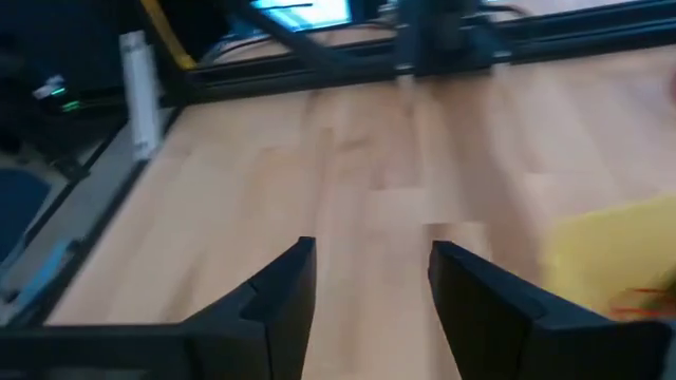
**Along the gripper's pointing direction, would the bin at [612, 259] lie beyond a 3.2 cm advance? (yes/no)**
Yes

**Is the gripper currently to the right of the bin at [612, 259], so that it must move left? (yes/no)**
No

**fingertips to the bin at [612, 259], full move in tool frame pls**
14.5 cm to the right, then 5.1 cm down, then 7.6 cm forward

